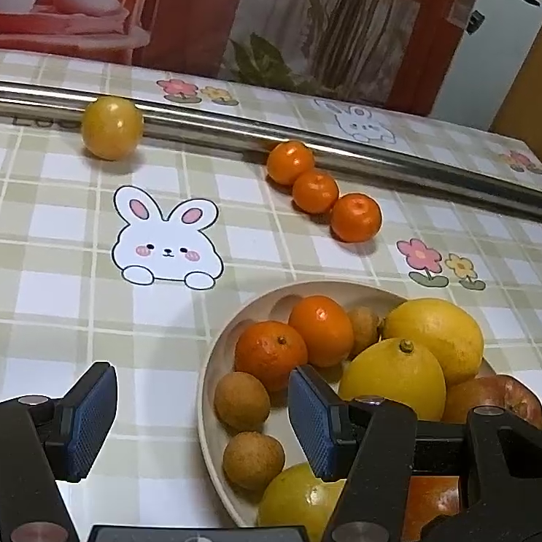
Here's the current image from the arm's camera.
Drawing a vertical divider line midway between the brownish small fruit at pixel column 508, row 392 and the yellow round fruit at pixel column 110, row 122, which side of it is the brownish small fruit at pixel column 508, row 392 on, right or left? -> right
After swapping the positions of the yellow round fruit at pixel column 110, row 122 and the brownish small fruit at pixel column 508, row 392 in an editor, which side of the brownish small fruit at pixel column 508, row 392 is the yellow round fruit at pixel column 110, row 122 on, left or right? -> right
